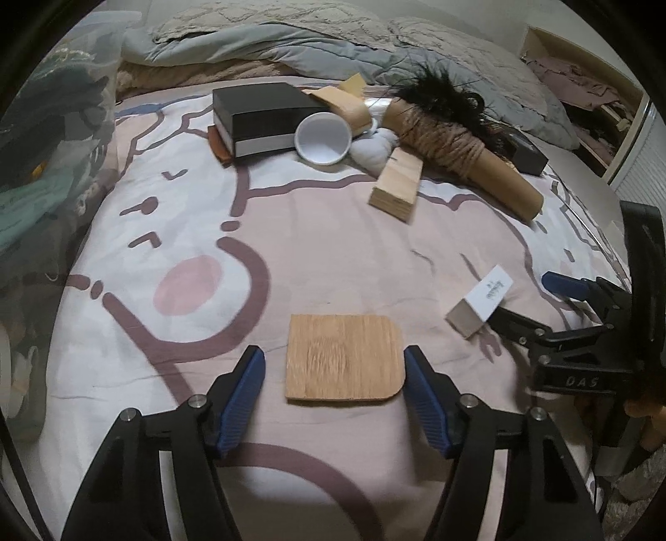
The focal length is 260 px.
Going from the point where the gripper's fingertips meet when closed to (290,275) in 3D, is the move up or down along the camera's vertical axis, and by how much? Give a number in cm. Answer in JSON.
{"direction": "up", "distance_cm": 4.0}

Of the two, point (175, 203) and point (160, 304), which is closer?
point (160, 304)

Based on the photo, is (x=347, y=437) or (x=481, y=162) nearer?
(x=347, y=437)

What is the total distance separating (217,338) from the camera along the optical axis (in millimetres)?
118

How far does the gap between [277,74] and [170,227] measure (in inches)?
23.15

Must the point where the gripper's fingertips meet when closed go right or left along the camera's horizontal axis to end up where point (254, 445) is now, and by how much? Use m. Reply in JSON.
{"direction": "left", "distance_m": 0.033}

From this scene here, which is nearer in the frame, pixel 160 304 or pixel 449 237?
pixel 160 304

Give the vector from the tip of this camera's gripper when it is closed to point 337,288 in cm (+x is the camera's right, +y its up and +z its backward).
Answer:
(0.4, 3.2, -1.1)

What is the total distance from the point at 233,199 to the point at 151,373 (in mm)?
136

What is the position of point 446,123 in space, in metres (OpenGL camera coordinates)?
(0.115, 0.162, -0.200)

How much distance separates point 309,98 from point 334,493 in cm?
30.5

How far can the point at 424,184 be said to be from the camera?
0.226 m

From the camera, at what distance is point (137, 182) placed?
0.624 ft

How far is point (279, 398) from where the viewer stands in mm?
105

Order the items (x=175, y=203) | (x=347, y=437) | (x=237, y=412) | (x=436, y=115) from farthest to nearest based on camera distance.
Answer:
(x=436, y=115)
(x=175, y=203)
(x=347, y=437)
(x=237, y=412)

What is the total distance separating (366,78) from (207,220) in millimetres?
626

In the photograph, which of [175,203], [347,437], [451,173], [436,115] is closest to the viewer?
[347,437]

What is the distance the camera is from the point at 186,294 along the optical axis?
5.10 inches

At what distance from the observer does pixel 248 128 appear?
18.2 centimetres

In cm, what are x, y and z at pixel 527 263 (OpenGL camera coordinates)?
(18.0, 1.9, -18.2)

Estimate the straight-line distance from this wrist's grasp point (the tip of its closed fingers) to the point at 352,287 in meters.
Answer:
0.038

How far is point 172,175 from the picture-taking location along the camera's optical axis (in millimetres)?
196

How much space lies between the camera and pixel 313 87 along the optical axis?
305 mm

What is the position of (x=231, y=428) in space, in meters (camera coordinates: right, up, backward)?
(-0.032, -0.046, -0.068)

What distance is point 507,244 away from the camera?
0.629ft

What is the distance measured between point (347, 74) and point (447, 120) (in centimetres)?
47.6

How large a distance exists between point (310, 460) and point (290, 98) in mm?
284
